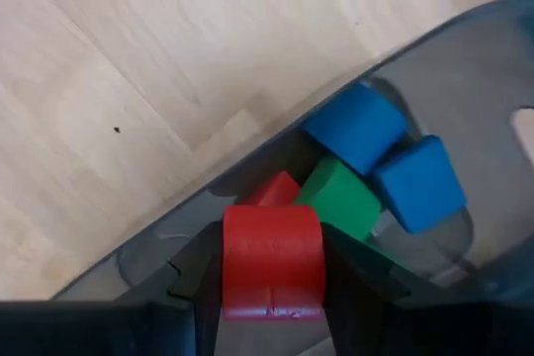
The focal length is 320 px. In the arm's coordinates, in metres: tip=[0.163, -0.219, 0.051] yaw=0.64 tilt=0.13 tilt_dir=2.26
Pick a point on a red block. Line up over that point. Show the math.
Red block: at (273, 259)
Spot straight below the gripper: (271, 235)
Gap right in the image ≈ -0.001 m
Gap up in the image ≈ 0.001 m
Image right, in the arm's axes = (cos(yaw), sin(yaw)) = (cos(0.64), sin(0.64)) = (0.802, 0.597)
Image up, in the arm's axes = (-sin(yaw), cos(yaw)) = (-0.597, 0.802)
Move = gap right * image right + gap up * image up = -0.001 * (0.802, 0.597) + 0.001 * (-0.597, 0.802) = (-0.001, 0.000) m
Target = tip + move = (0.163, -0.219) + (-0.001, 0.000) = (0.162, -0.219) m
Distance to move = sqrt((-0.001)^2 + 0.000^2) = 0.001 m
Already lined up (within 0.02 m)? 0.001 < 0.02, so yes
